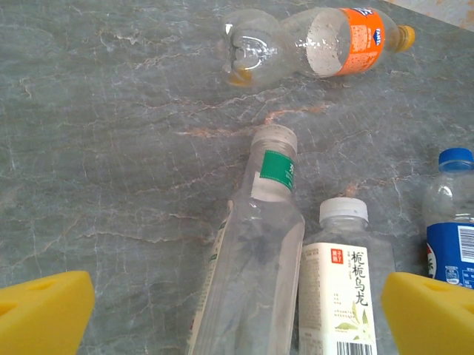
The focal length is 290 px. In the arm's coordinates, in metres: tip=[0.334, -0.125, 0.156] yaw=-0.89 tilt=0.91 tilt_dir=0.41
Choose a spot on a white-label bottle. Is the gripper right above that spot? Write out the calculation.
White-label bottle: pixel (344, 296)
Spot straight below the gripper: (179, 296)
Gap right in the picture: about 0.110 m
Gap up in the picture: about -0.001 m
Picture right, in the arm's axes = (cos(yaw), sin(yaw)) = (cos(-0.89), sin(-0.89)) = (0.629, -0.777)
Picture up, in the arm's axes = (-sin(yaw), cos(yaw)) = (0.777, 0.629)
Move = gap right * picture right + gap up * picture up = 0.110 * (0.629, -0.777) + (-0.001) * (0.777, 0.629) = (0.068, -0.086) m
Target = tip + move = (0.334, -0.125) + (0.068, -0.086) = (0.402, -0.211) m
Distance to move = sqrt(0.068^2 + (-0.086)^2) = 0.110 m
Lined up (within 0.02 m)? 0.110 >= 0.02, so no
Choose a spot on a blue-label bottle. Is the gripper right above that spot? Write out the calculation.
Blue-label bottle: pixel (450, 222)
Spot straight below the gripper: (179, 296)
Gap right in the picture: about 0.240 m
Gap up in the picture: about 0.061 m
Picture right, in the arm's axes = (cos(yaw), sin(yaw)) = (cos(-0.89), sin(-0.89)) = (0.629, -0.777)
Picture up, in the arm's axes = (-sin(yaw), cos(yaw)) = (0.777, 0.629)
Move = gap right * picture right + gap up * picture up = 0.240 * (0.629, -0.777) + 0.061 * (0.777, 0.629) = (0.198, -0.148) m
Target = tip + move = (0.334, -0.125) + (0.198, -0.148) = (0.532, -0.273) m
Distance to move = sqrt(0.198^2 + (-0.148)^2) = 0.247 m
Lined up (within 0.02 m)? 0.247 >= 0.02, so no
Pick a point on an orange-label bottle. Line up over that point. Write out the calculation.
Orange-label bottle: pixel (318, 44)
Spot straight below the gripper: (179, 296)
Gap right in the picture: about 0.118 m
Gap up in the picture: about 0.234 m
Picture right, in the arm's axes = (cos(yaw), sin(yaw)) = (cos(-0.89), sin(-0.89)) = (0.629, -0.777)
Picture up, in the arm's axes = (-sin(yaw), cos(yaw)) = (0.777, 0.629)
Move = gap right * picture right + gap up * picture up = 0.118 * (0.629, -0.777) + 0.234 * (0.777, 0.629) = (0.256, 0.056) m
Target = tip + move = (0.334, -0.125) + (0.256, 0.056) = (0.590, -0.069) m
Distance to move = sqrt(0.256^2 + 0.056^2) = 0.262 m
Lined up before the move (within 0.02 m)? 0.262 >= 0.02, so no
